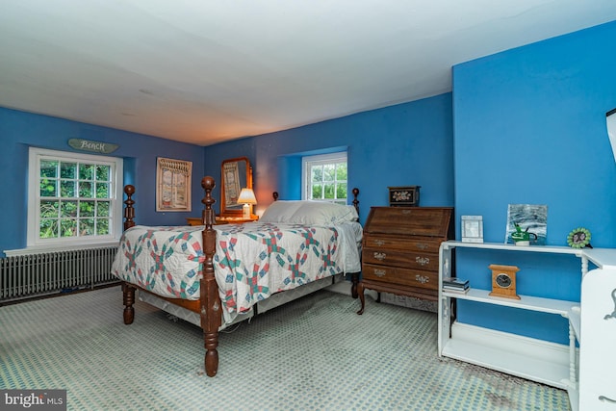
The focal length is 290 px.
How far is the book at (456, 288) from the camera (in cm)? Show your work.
Edges: (443, 287), (469, 288)
True size: about 19.2 cm
Size in the image = sqrt((469 - 443)^2 + (288 - 287)^2) = 26 px
Depth = focal length * true size / size in the image = 290 * 19.2 / 26 = 214.2 cm
